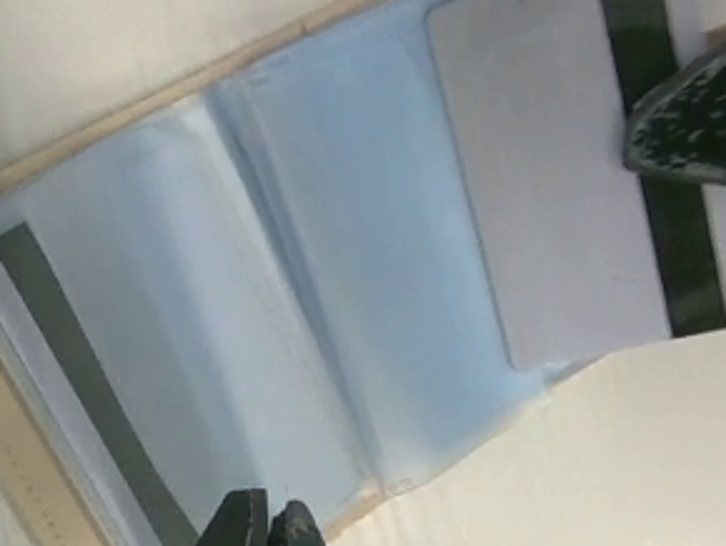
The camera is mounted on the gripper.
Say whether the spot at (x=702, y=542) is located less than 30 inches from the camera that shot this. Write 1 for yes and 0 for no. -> 1
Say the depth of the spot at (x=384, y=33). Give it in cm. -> 22.7 centimeters
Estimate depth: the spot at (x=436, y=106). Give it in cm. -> 23.1 centimeters
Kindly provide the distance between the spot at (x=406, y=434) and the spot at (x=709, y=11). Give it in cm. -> 13.4 centimeters
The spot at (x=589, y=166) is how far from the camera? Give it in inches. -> 9.0 inches
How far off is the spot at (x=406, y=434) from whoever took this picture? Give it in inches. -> 9.0 inches
